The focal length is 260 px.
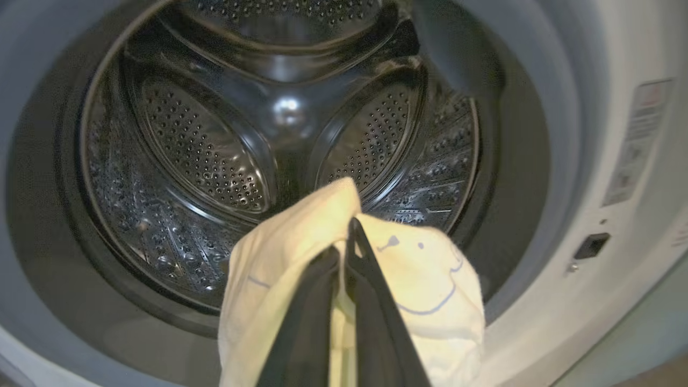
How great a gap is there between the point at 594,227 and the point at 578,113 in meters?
0.099

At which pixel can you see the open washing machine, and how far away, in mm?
(570, 162), 131 mm

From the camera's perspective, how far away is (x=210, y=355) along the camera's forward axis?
0.215 metres

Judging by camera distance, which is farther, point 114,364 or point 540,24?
point 114,364

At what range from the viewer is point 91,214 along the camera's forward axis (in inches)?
6.99

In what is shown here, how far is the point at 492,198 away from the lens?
20.4cm

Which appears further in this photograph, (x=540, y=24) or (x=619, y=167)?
(x=619, y=167)

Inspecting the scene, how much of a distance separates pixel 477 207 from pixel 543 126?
0.106 metres

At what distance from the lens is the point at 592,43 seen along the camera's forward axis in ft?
0.336

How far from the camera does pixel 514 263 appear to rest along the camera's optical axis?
0.180 meters

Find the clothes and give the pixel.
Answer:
[430, 279]

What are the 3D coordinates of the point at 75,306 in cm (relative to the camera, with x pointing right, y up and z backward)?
(-15.5, -6.8, -14.1)

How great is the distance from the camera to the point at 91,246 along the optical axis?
6.61 inches

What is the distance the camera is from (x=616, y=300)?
0.645ft

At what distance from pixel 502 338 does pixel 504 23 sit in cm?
24.8

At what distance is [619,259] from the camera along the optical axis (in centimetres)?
18.6

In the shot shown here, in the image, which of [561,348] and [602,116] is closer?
[602,116]

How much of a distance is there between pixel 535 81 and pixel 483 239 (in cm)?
13.4

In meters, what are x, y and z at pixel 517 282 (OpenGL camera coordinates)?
(0.122, -0.067, -0.181)
